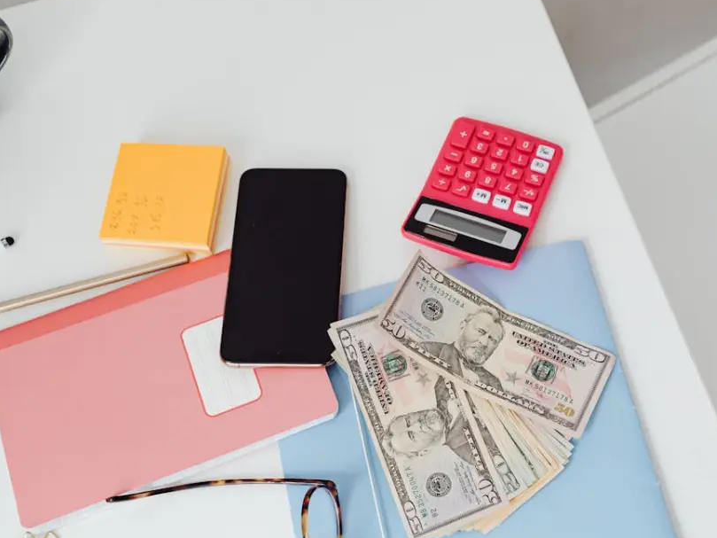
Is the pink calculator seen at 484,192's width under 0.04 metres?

Nope

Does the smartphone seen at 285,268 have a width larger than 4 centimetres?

Yep

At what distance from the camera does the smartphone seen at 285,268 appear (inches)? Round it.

32 inches

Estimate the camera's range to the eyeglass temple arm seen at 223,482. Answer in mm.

768 millimetres

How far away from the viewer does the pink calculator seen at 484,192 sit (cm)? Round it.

83 centimetres

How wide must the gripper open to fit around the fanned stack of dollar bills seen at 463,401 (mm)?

152 millimetres

